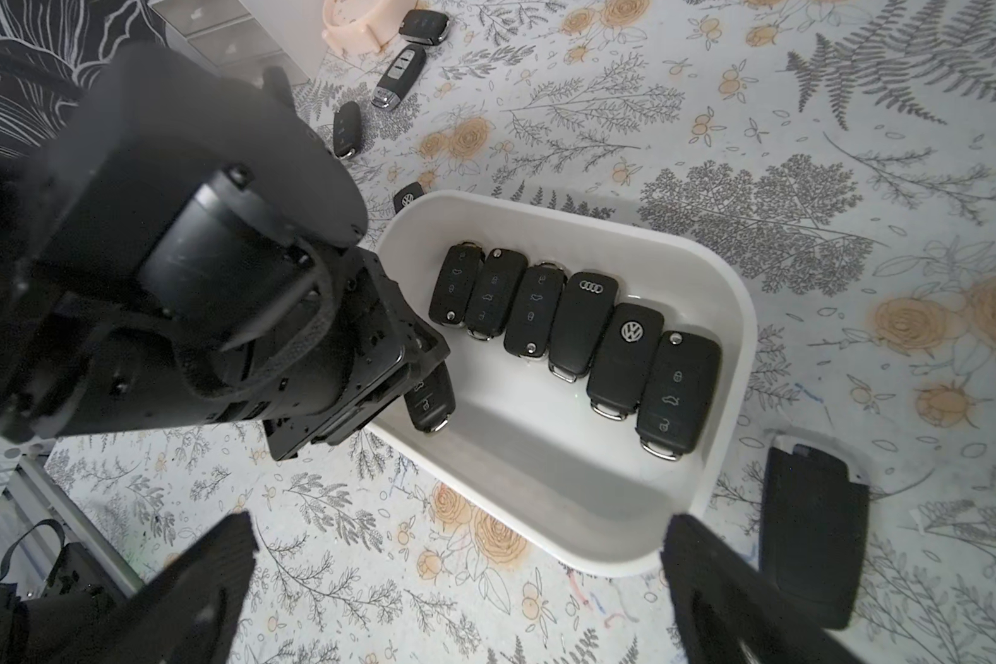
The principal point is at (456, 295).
hey, could you tell me where the black car key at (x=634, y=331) is compared to the gripper's fingertips? i'd like x, y, z in cm, with the camera's axes being x right, y down, z forward. (11.0, -3.0, 16.9)
